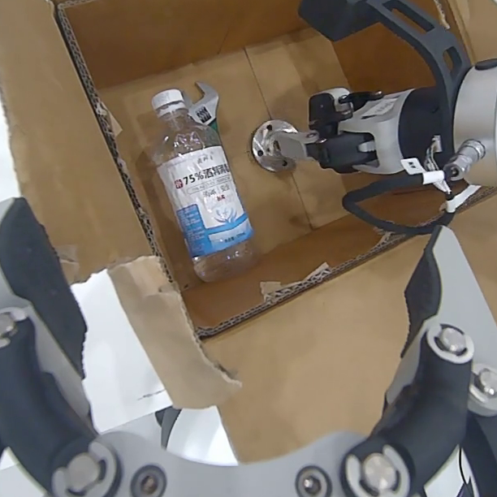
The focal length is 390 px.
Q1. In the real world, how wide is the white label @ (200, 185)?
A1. Something like 5.9 centimeters.

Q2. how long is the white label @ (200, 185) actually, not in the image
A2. I'd say 9.1 centimeters.

